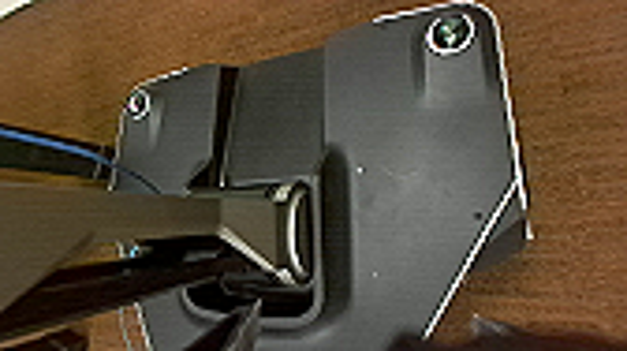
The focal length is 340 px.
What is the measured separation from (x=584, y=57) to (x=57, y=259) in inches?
30.11

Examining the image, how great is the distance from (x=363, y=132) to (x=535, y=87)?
371mm

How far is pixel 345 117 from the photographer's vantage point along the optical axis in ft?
1.513

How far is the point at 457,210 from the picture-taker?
38.8cm

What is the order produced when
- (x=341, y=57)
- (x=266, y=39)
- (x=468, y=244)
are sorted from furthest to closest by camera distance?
(x=266, y=39), (x=341, y=57), (x=468, y=244)

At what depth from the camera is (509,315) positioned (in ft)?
1.919

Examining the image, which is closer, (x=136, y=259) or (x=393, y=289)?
(x=136, y=259)

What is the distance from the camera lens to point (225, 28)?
0.883 m

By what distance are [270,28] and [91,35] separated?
2.264ft

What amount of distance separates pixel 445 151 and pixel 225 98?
371 mm

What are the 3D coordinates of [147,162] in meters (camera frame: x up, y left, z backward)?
(0.023, 0.296, -0.594)

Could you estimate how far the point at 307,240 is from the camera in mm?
395

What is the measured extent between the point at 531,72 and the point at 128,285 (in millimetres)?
680

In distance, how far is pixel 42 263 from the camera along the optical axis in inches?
6.61

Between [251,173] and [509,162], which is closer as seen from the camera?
[509,162]

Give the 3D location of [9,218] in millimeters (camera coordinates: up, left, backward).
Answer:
(-20, 145, -158)

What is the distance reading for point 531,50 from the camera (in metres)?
0.598

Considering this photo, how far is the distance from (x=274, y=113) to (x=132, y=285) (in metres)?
0.377

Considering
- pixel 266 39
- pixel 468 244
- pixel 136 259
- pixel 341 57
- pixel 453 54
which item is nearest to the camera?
pixel 136 259

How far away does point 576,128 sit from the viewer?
0.573 m

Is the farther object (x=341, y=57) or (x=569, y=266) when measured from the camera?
(x=569, y=266)

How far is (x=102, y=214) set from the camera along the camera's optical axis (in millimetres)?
199

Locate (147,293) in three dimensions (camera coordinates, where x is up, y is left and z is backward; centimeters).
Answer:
(-8.3, 11.8, -23.6)
